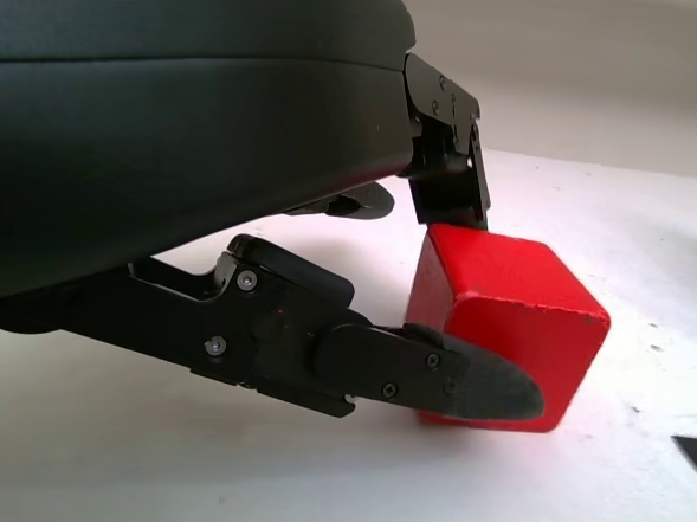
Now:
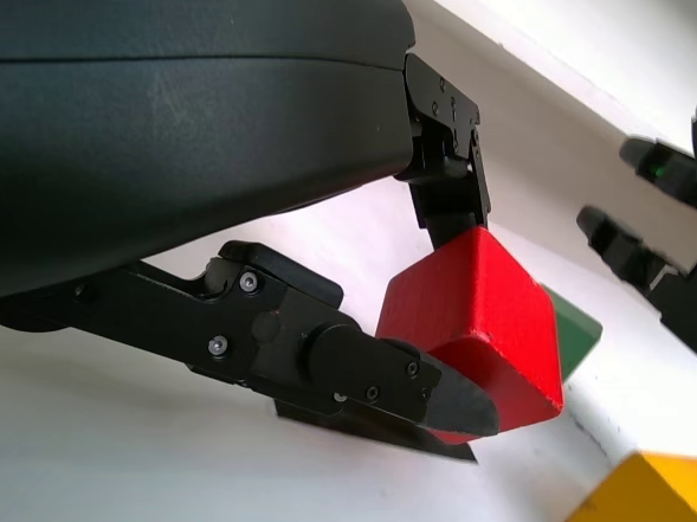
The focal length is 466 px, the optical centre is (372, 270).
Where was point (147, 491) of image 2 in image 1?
out of view
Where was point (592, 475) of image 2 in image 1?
out of view
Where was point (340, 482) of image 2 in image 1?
out of view
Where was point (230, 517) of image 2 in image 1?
out of view
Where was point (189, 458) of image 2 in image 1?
out of view
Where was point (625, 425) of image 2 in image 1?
out of view
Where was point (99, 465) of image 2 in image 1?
out of view
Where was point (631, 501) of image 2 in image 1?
out of view
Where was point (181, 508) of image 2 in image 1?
out of view
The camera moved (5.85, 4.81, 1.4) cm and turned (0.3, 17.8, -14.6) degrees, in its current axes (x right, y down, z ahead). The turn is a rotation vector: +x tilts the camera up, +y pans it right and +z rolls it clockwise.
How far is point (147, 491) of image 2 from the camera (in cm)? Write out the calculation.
Match in image 1: out of view, so can't triangulate
Estimated depth ~ 10.0 cm
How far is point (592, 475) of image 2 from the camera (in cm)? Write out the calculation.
Match in image 1: out of view, so can't triangulate
Estimated depth ~ 18.8 cm
